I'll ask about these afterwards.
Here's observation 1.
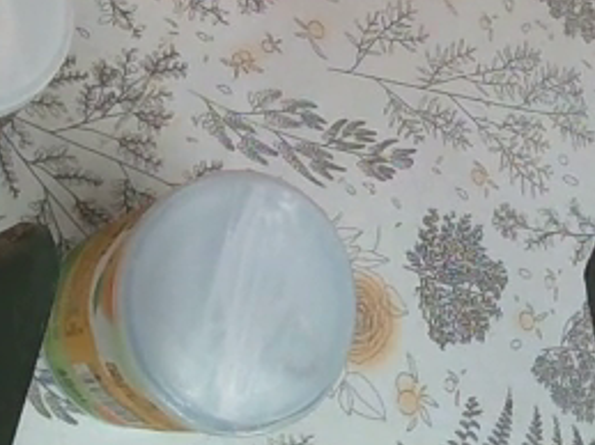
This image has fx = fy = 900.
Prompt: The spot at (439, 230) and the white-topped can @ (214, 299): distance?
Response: 18.2 centimetres.

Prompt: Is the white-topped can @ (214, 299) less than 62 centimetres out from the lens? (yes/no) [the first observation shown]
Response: Yes.

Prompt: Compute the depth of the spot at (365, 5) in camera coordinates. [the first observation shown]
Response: 41.1 centimetres.

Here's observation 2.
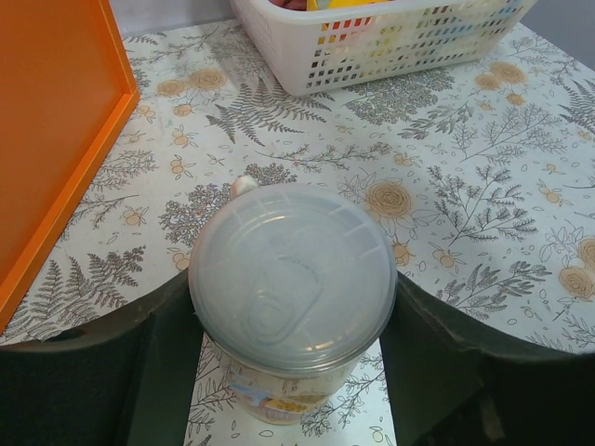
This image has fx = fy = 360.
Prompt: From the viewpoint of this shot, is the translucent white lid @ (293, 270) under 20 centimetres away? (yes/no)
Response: Yes.

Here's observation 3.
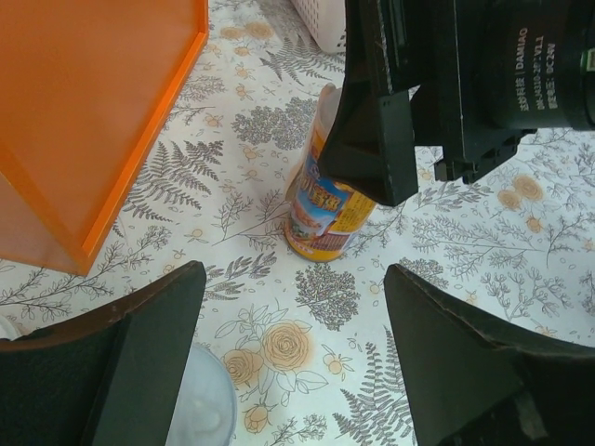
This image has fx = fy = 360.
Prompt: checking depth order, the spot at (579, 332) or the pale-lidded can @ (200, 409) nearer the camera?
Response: The pale-lidded can @ (200, 409).

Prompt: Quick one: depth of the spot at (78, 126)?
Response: 24.3 centimetres.

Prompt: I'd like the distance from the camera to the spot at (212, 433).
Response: 18.1 centimetres.

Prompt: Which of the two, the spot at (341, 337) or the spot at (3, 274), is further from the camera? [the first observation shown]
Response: The spot at (341, 337).

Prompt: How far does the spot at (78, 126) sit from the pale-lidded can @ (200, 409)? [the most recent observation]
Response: 19.9 centimetres.

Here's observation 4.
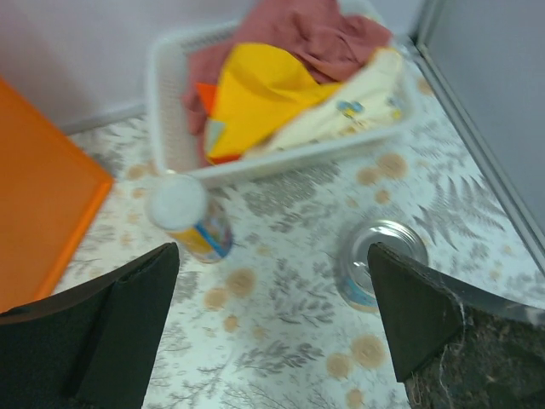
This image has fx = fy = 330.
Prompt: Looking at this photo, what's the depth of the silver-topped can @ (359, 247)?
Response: 34.2 centimetres.

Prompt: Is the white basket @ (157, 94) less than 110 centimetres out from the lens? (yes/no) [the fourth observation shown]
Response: Yes.

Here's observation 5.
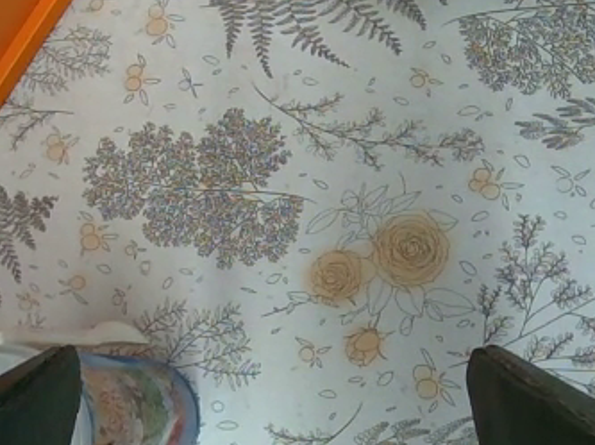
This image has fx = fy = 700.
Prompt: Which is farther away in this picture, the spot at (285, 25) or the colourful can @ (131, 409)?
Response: The spot at (285, 25).

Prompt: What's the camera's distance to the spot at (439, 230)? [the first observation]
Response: 41.0 centimetres.

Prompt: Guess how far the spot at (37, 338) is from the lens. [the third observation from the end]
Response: 7.5 centimetres.

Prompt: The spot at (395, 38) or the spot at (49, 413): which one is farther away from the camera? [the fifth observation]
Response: The spot at (395, 38).

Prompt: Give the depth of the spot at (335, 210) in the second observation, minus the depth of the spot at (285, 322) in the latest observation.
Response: -24.4 centimetres.

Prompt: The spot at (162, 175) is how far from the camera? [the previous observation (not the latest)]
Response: 40.7 centimetres.

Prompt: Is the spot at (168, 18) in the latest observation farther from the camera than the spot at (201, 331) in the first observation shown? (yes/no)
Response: Yes.

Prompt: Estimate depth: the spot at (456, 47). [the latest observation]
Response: 38.6 centimetres.

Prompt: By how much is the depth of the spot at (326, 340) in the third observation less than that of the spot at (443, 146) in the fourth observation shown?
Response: 20.5 centimetres.

